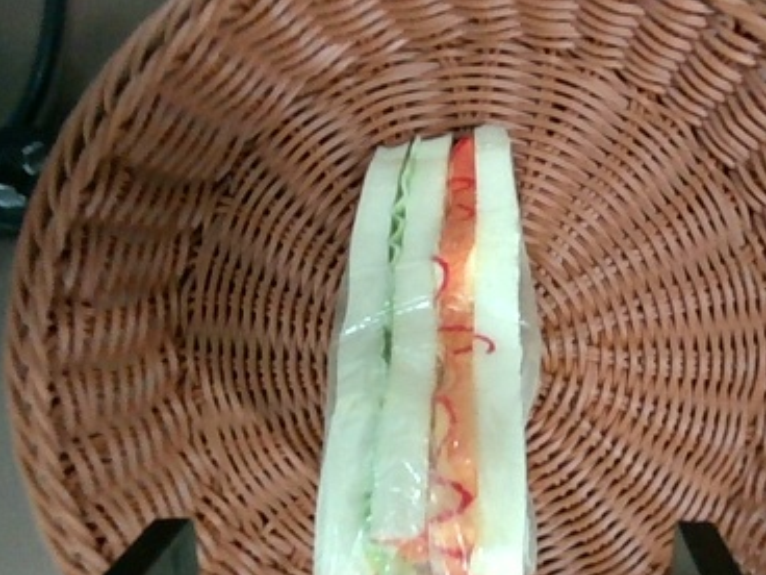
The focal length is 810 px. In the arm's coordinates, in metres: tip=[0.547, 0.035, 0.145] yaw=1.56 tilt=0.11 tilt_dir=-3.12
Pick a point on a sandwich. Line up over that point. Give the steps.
Sandwich: at (429, 388)
Going straight down, the gripper lands at: (447, 497)
Gap right in the image ≈ -0.005 m
Gap up in the image ≈ 0.021 m
Image right, in the arm's axes = (cos(yaw), sin(yaw)) = (cos(1.56), sin(1.56)) = (0.011, 1.000)
Image up, in the arm's axes = (-sin(yaw), cos(yaw)) = (-1.000, 0.011)
Move = gap right × image right + gap up × image up = -0.005 × (0.011, 1.000) + 0.021 × (-1.000, 0.011) = (-0.021, -0.005) m
Goal = tip + move = (0.547, 0.035) + (-0.021, -0.005) = (0.526, 0.030) m
Distance to move = √((-0.021)² + (-0.005)²) = 0.022 m
Already lined up (within 0.02 m)? 0.022 ≥ 0.02, so no
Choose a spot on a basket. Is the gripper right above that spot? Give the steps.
Basket: at (744, 242)
Going straight down, the gripper lands at: (447, 497)
Gap right in the image ≈ 0.101 m
Gap up in the image ≈ 0.054 m
Image right, in the arm's axes = (cos(yaw), sin(yaw)) = (cos(1.56), sin(1.56)) = (0.011, 1.000)
Image up, in the arm's axes = (-sin(yaw), cos(yaw)) = (-1.000, 0.011)
Move = gap right × image right + gap up × image up = 0.101 × (0.011, 1.000) + 0.054 × (-1.000, 0.011) = (-0.053, 0.102) m
Goal = tip + move = (0.547, 0.035) + (-0.053, 0.102) = (0.494, 0.137) m
Distance to move = √((-0.053)² + 0.102²) = 0.115 m
Lined up (within 0.02 m)? 0.115 ≥ 0.02, so no
